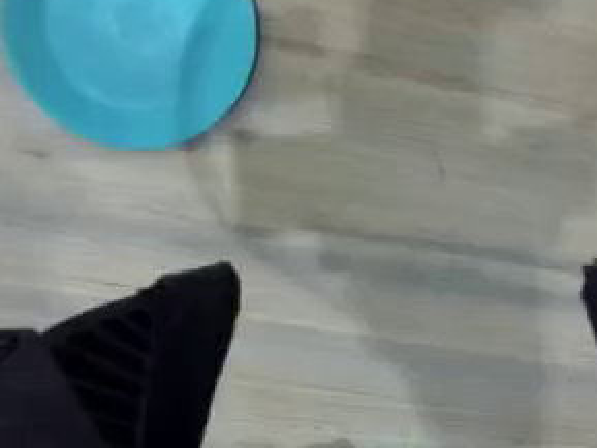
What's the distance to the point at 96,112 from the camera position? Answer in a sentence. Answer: The camera is separated from the point at 96,112 by 15.0in.
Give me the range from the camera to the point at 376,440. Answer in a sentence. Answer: Looking through the camera, the point at 376,440 is about 17.5in away.
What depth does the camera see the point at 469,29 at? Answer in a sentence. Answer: The camera sees the point at 469,29 at a depth of 14.8in.
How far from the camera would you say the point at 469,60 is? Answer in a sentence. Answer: The camera sees the point at 469,60 at a depth of 15.0in.
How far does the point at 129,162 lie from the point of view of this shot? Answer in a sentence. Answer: The distance from the camera to the point at 129,162 is 15.6in.
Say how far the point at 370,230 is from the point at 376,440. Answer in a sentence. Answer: The actual distance between the point at 370,230 and the point at 376,440 is close to 5.2in.
